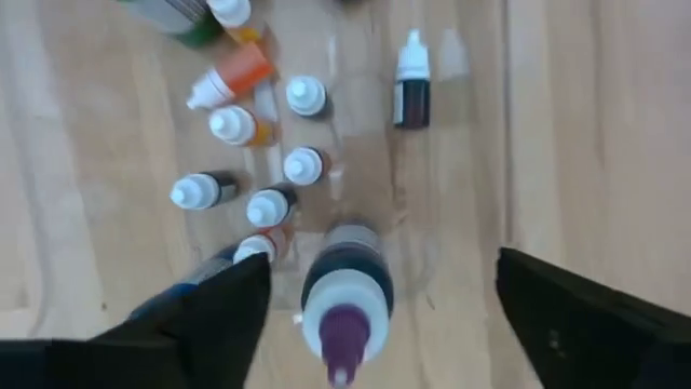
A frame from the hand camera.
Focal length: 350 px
> How far is the point at (552, 26) from me, looking through this camera, in mm? Number only.
181
> Along the viewing direction, how far away is the point at (443, 169), in mm? Number only.
193
> Tell me how far into the scene the point at (515, 24) sits, measured from the camera. (in mm) Number only.
181
